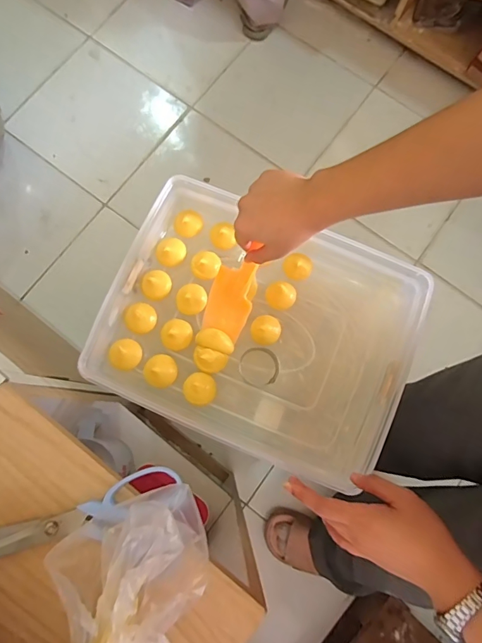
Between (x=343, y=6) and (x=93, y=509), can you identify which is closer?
(x=93, y=509)

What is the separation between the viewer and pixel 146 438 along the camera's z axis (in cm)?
73.4

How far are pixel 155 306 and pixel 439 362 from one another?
2.647 ft

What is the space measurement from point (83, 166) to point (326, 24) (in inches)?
32.36

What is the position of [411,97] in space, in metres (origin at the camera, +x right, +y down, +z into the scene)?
(0.485, -0.641, 1.222)

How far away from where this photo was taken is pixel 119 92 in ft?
3.98

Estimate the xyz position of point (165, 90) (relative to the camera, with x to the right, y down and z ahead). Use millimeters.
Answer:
(-227, -684, 1232)

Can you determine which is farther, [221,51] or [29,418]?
[221,51]

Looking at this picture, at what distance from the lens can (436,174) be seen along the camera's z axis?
1.107 feet

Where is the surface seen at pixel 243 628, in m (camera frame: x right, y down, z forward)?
(0.001, 0.249, 0.338)

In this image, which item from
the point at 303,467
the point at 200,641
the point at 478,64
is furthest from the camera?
the point at 478,64

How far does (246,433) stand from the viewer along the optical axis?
53.4 centimetres

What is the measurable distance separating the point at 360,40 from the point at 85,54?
2.651 feet

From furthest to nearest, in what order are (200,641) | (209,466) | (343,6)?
1. (343,6)
2. (209,466)
3. (200,641)

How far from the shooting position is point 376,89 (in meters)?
1.25

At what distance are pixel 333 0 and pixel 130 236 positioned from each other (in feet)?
3.06

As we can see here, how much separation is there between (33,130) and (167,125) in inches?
14.82

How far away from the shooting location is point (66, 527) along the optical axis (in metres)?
0.33

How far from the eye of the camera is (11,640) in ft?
1.04

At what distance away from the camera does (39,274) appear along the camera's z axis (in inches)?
43.21

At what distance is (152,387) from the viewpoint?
54.2 centimetres

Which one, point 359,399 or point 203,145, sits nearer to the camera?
point 359,399

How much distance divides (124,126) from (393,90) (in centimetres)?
79.2
